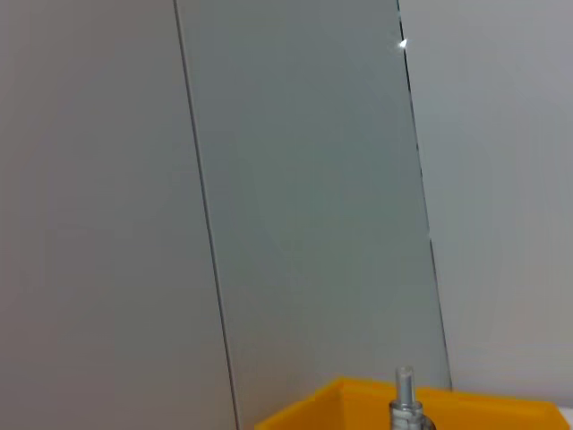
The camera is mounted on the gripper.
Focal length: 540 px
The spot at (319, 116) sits 0.566 metres from the camera.
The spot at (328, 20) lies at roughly 0.598 metres from the camera.
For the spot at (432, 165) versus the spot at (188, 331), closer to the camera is the spot at (188, 331).
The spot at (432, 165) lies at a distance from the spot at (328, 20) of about 0.245 metres.
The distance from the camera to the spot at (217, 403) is 0.417 metres.
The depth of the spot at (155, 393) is 0.376 metres.
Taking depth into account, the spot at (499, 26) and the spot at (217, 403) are 0.538 metres apart.
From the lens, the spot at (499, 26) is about 0.657 metres away.
